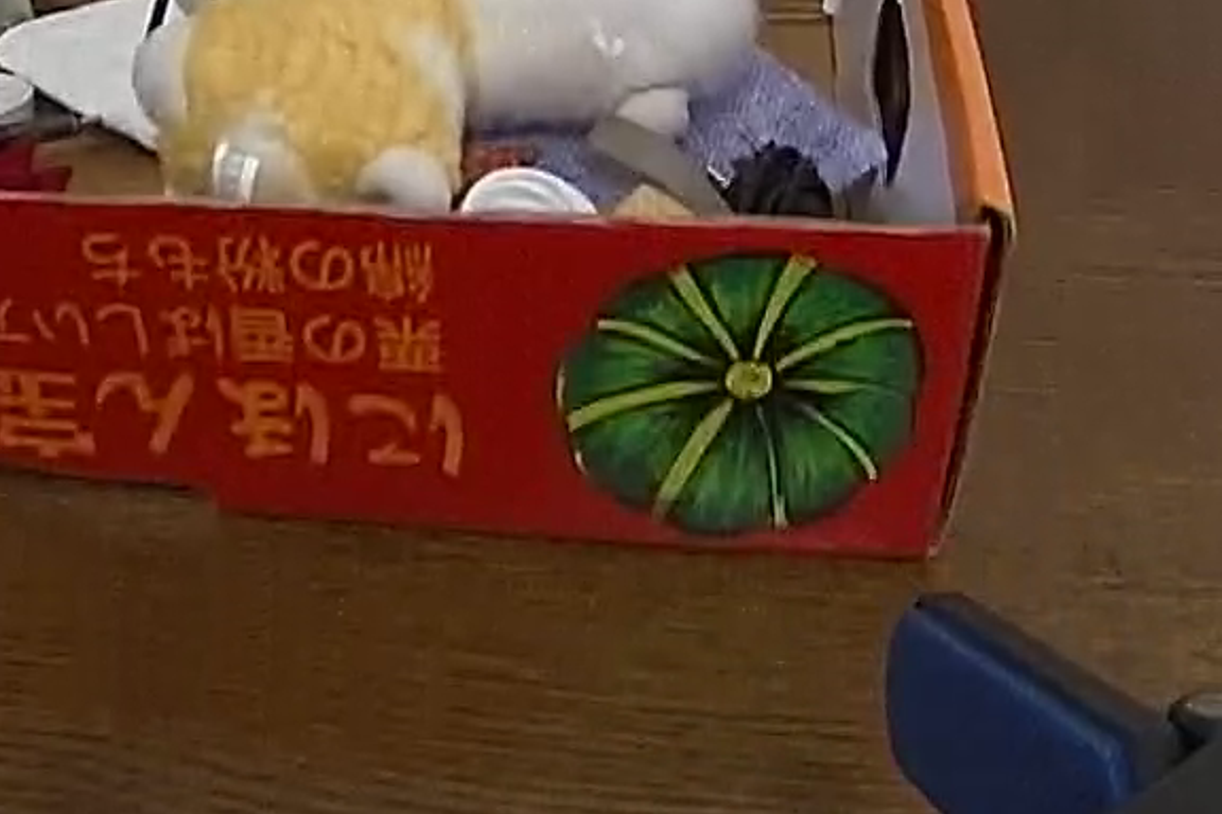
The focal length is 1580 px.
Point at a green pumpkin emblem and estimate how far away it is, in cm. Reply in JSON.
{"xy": [737, 391], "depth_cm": 24.5}
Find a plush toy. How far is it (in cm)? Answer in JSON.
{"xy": [312, 75], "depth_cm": 26.4}
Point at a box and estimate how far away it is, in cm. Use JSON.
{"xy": [242, 352], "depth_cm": 26.0}
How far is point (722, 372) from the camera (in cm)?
24.3
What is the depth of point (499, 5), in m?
0.31
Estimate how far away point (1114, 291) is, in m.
0.33
